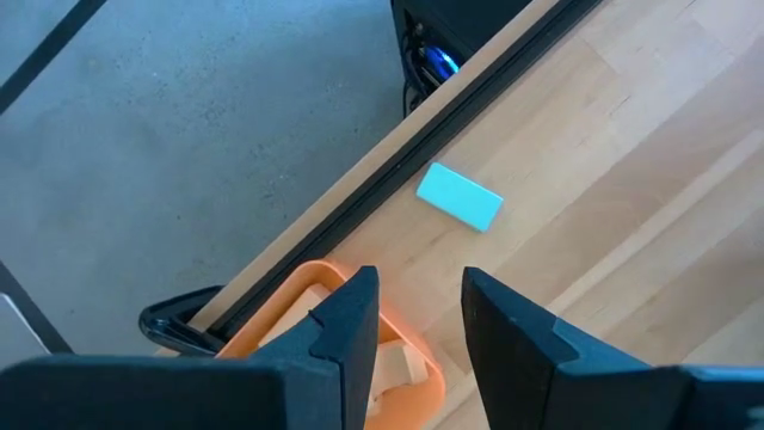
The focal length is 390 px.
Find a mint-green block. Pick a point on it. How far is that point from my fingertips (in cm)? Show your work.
Where the fingertips would meet: pixel (421, 286), depth ≈ 11.0 cm
Mint-green block: pixel (460, 196), depth ≈ 29.7 cm
Forward = object depth - fingertip depth = 29.7 - 11.0 = 18.7 cm
Right of the fingertips ≈ 4.7 cm
Down from the fingertips ≈ -3.6 cm
Distance = √(forward² + right² + down²) = √(18.7² + 4.7² + (-3.6)²) = 19.6 cm
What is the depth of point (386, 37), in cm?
111.3
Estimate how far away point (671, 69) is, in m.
0.293
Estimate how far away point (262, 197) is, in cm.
113.9
